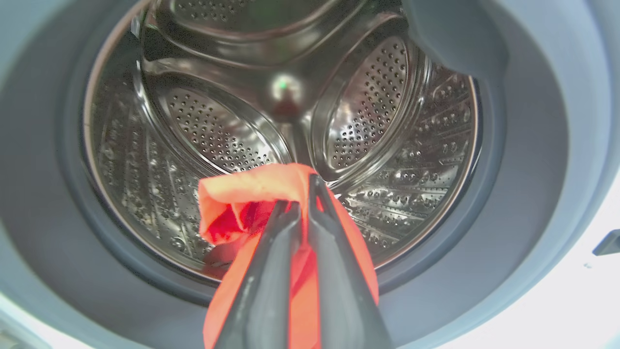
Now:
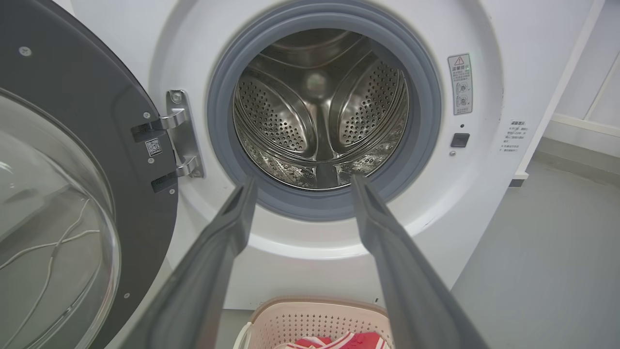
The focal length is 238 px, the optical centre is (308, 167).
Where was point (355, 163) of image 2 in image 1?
[350, 196]
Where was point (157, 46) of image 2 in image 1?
out of view
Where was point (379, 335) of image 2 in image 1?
out of view
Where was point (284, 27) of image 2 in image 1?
out of view
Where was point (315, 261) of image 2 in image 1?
out of view
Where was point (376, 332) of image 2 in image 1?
out of view
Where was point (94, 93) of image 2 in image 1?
out of view
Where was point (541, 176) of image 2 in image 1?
hidden
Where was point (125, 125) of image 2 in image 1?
out of view
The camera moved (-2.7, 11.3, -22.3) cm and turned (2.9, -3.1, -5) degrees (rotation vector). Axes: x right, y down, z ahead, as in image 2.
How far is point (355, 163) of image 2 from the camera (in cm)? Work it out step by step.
Same point in image 1: (350, 196)
Lens distortion: small
Corrected for the turn = (350, 196) rotated by (-2.9, 3.1, 5) degrees = (361, 213)
Disparity in y = 213 − 163 = 50 px
Pixels from centre = 213 − 167 = 46 px
Depth = (focal length × move down − pixels from centre × move ahead) / disparity = (238 × 11.3 − 46 × (-22.3)) / 50 = (2689.4 − (-1025.8)) / 50 = 3715.2 / 50 = 74.3 cm
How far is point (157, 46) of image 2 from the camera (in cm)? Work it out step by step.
Same point in image 1: out of view, so can't triangulate
Depth by eye ≈ 28.3 cm
